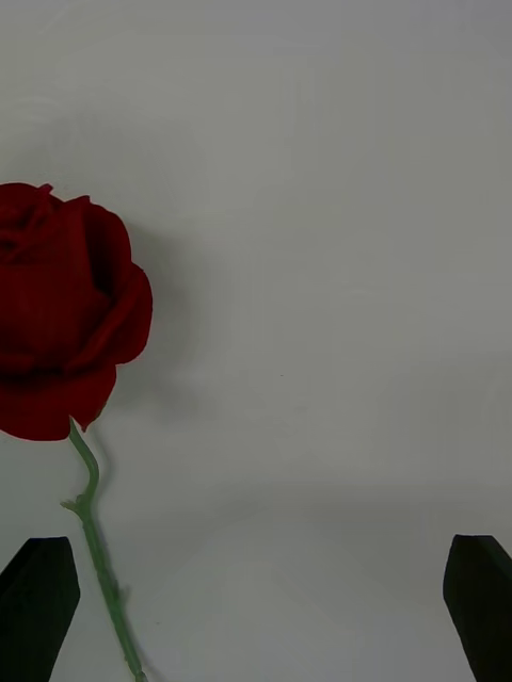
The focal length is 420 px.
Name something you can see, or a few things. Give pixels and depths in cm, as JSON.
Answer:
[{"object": "bench", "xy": [320, 214], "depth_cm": 17.3}]

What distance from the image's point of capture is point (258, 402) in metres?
0.193

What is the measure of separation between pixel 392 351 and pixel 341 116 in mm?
100

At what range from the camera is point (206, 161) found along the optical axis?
0.554 feet

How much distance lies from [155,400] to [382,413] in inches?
4.14

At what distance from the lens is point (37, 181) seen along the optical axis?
0.563 feet

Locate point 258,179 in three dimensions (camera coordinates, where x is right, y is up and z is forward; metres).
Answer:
(0.003, 0.066, 0.170)

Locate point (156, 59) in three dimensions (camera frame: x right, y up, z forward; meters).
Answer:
(-0.036, 0.110, 0.160)

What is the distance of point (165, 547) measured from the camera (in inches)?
8.35

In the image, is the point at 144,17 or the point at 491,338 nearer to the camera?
the point at 144,17

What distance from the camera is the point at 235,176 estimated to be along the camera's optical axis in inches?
6.70

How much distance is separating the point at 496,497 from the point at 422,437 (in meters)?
0.051

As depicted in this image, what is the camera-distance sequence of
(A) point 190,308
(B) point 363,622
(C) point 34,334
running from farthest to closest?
(B) point 363,622 > (A) point 190,308 > (C) point 34,334

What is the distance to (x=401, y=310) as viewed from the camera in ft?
0.598

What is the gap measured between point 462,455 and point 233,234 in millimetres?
148

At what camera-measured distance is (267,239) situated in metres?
0.176

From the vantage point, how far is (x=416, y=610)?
21.9cm

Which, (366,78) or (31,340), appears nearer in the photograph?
(31,340)
